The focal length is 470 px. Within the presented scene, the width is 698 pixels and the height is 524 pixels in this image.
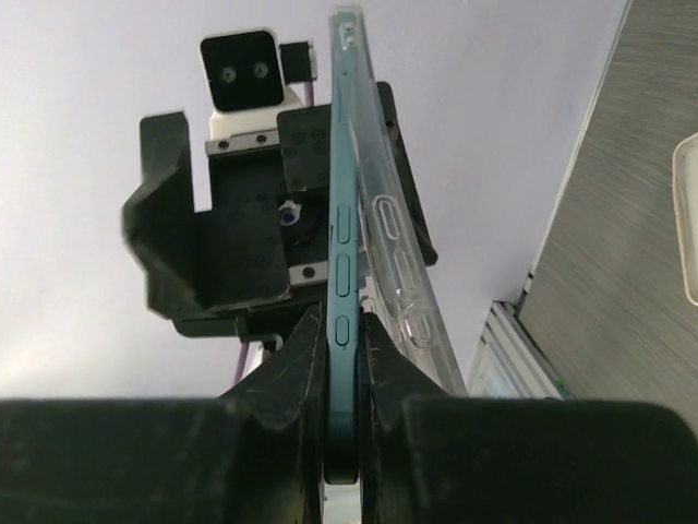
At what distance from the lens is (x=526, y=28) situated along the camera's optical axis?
60.2 cm

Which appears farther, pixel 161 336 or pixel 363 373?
pixel 161 336

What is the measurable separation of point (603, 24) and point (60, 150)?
0.73 meters

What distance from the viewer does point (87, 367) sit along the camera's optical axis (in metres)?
0.77

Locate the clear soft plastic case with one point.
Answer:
(399, 274)

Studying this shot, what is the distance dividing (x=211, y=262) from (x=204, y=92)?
0.45 m

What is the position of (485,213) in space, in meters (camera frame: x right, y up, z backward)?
(0.209, 0.074, -0.717)

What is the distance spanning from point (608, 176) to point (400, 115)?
0.881 ft

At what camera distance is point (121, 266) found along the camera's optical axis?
2.280ft

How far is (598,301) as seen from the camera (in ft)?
1.76

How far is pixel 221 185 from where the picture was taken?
251mm

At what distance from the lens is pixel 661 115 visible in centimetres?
46.3

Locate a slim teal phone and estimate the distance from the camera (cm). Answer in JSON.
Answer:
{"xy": [341, 164], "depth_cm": 13.0}

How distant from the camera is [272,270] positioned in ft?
0.70

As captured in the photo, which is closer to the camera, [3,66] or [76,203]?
[3,66]

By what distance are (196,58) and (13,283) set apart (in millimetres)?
429

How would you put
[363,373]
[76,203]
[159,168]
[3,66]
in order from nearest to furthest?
[363,373] < [159,168] < [3,66] < [76,203]

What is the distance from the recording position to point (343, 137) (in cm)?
13.3

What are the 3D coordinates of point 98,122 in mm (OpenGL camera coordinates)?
(-319, 177, -600)
